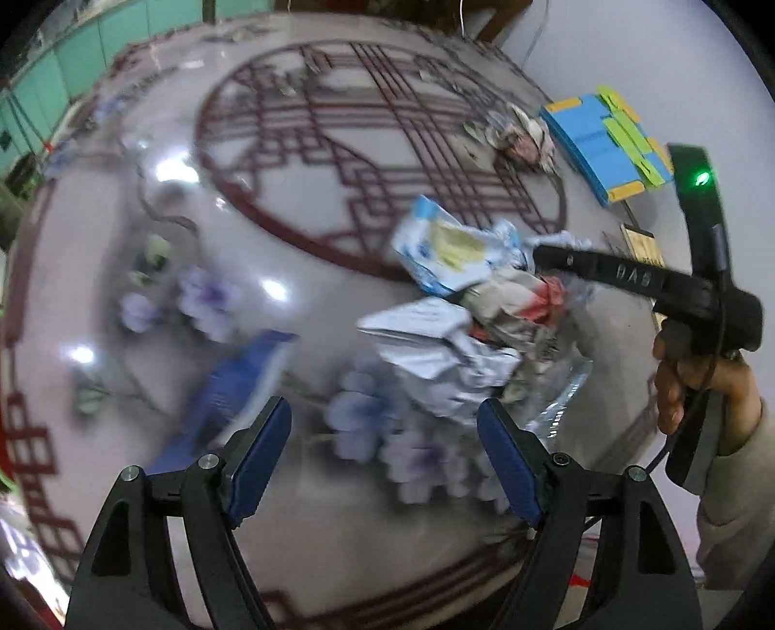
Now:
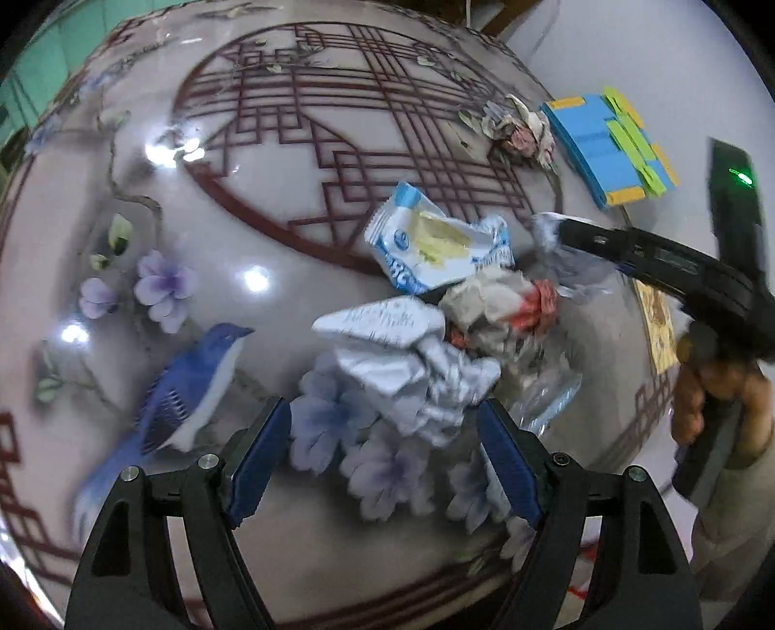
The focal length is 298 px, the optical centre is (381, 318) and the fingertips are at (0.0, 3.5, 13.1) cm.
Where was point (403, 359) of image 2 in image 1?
[437, 350]
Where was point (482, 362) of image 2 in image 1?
[503, 351]
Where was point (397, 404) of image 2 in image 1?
[433, 391]
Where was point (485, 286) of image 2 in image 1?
[501, 285]
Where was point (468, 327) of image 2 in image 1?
[488, 321]
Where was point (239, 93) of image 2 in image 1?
[257, 117]
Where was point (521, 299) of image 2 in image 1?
[533, 295]
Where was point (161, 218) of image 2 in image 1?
[198, 237]
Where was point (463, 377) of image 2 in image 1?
[488, 365]
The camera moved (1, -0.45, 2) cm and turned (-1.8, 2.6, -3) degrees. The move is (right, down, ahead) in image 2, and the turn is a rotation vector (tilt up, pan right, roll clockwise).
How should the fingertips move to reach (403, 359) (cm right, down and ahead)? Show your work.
In image 1: (437, 350)
Lens distortion: too large to triangulate
Estimated depth: about 11.2 cm
Right of the camera = (x - centre x) * depth / focal length = (403 - 381) * 11.2 / 298 = 0.8 cm
Down from the camera = (y - centre y) * depth / focal length = (359 - 318) * 11.2 / 298 = 1.5 cm
Offset = (right, down, depth) - fingertips = (0.8, 1.5, 11.2) - (0.0, 3.5, 13.1) = (0.8, -2.0, -1.9) cm
Would closing now pinch that exact spot? no
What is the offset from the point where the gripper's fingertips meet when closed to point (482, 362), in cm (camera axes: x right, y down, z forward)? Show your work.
In image 1: (503, 351)
Lens distortion: too large to triangulate
Estimated depth: about 13.0 cm
Right of the camera: about 4.6 cm
Down from the camera: about 2.0 cm
Offset = (right, down, depth) - fingertips = (4.6, 2.0, 13.0) - (0.0, 3.5, 13.1) = (4.6, -1.5, -0.1) cm
Would closing now pinch that exact spot? maybe
